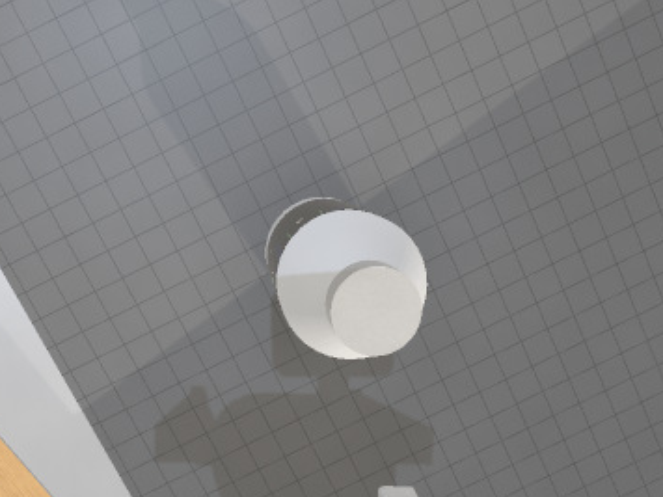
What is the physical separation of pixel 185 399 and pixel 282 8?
0.676 feet

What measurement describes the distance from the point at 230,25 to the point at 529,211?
18.1 cm

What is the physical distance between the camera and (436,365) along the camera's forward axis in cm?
38.5

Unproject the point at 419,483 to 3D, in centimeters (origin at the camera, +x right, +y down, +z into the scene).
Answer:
(4.9, 13.1, 39.3)

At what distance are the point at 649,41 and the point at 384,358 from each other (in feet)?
0.69

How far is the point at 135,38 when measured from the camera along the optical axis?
33.9 centimetres

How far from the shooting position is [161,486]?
37.1cm

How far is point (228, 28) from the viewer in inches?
13.60

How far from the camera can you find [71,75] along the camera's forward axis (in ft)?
1.11

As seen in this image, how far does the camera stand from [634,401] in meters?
0.40

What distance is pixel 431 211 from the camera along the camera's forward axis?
373 mm

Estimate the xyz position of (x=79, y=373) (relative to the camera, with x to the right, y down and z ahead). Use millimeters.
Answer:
(-132, 65, 357)

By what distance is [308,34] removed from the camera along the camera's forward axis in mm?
352
